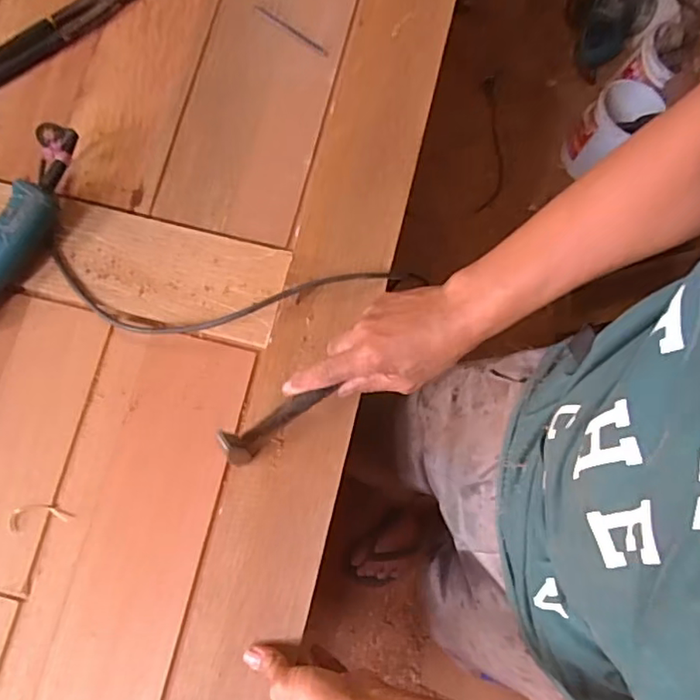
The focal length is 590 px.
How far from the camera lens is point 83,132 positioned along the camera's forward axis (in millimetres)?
666

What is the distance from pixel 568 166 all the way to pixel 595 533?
1.52 metres

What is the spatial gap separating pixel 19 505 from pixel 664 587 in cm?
54.3

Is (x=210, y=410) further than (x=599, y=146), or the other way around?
(x=599, y=146)

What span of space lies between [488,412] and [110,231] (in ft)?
1.46

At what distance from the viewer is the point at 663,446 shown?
0.32 meters

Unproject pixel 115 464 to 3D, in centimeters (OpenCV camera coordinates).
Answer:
(-23.8, 11.8, 57.0)

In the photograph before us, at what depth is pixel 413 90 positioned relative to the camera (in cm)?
71.4

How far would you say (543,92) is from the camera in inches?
69.58

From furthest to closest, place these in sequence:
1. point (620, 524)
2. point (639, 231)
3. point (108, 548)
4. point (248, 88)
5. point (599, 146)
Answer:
point (599, 146) > point (248, 88) > point (108, 548) > point (639, 231) > point (620, 524)

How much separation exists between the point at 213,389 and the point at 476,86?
4.727ft

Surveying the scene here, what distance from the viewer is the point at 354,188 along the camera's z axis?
68.3cm

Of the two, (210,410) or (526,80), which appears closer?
(210,410)

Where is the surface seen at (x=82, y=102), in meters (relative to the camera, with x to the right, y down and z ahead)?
(-0.305, -0.274, 0.678)

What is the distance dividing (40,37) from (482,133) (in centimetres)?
128.3

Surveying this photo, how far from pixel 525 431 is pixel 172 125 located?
0.51 meters

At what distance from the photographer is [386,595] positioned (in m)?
1.28

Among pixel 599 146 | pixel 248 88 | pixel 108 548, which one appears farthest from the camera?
pixel 599 146

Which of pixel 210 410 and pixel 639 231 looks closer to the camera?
pixel 639 231

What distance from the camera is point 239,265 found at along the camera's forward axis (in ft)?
2.08

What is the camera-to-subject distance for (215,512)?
563 millimetres

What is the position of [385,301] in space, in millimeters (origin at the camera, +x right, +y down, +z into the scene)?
(30, -40, 543)

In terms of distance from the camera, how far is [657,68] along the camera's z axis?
5.364 feet
